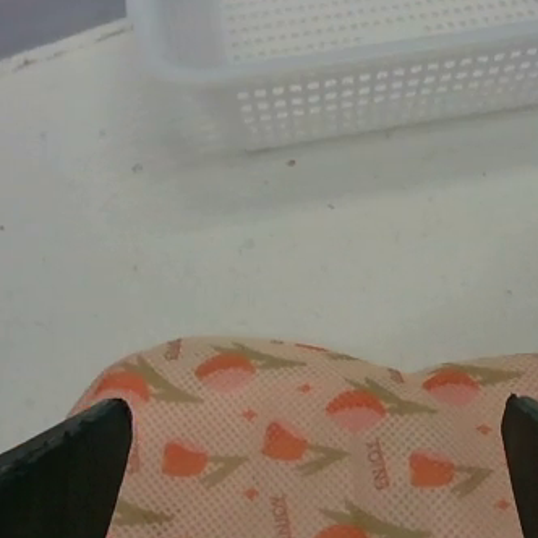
To center on the white lattice basket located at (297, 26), the arm must translate left.
The fingertips would draw level with the white lattice basket after a forward move of 42.2 cm.
